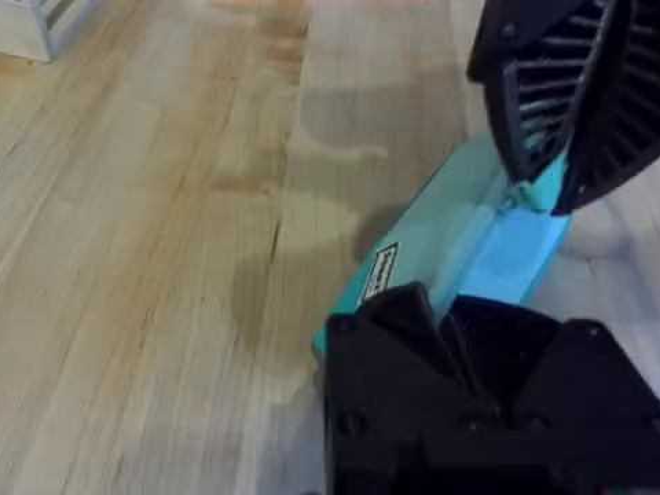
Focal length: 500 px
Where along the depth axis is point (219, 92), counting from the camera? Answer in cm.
37.5 cm
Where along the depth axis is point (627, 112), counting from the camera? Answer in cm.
18.0 cm
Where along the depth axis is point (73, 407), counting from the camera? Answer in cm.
23.1 cm
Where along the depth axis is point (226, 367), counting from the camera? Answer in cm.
25.5 cm
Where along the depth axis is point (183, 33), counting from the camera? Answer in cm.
41.1 cm
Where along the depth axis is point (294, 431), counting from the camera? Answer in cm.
24.3 cm
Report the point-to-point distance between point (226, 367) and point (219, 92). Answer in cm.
21.7 cm
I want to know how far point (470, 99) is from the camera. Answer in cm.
42.5 cm
